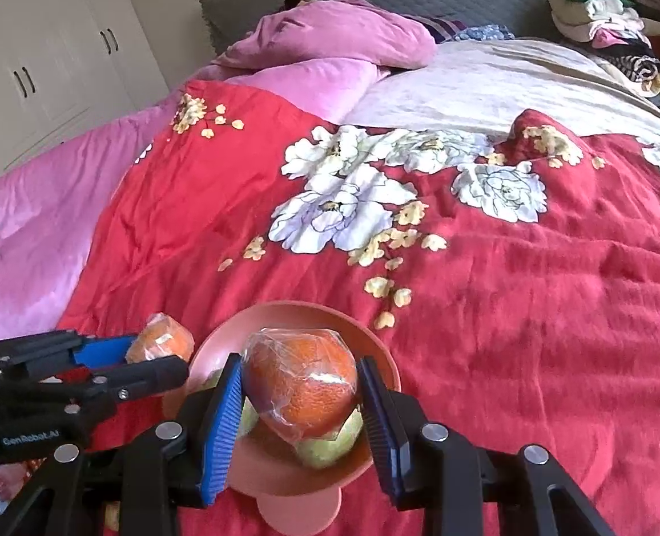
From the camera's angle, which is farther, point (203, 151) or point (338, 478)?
point (203, 151)

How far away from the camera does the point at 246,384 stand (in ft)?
0.35

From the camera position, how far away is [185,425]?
0.252 ft

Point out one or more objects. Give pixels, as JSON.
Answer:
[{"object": "bowl", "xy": [373, 353]}]

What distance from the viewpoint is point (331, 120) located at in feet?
1.95

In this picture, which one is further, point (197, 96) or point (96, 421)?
point (197, 96)

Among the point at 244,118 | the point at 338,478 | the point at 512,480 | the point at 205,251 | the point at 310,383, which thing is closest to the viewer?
the point at 512,480

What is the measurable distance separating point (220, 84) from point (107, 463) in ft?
1.79

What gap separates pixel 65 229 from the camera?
36.2 cm

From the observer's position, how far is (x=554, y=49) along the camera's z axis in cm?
95.3

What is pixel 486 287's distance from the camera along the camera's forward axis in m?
0.24

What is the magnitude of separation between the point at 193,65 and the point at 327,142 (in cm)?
235.2

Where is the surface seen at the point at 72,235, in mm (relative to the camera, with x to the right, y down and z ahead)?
(-326, -45, 359)

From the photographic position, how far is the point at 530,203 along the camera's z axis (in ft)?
1.00

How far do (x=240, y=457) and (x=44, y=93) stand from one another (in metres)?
2.52

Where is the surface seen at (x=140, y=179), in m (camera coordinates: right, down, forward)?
(-0.241, -0.117, 0.394)

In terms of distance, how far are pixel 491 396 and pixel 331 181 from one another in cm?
32.4

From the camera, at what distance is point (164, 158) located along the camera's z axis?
0.41m
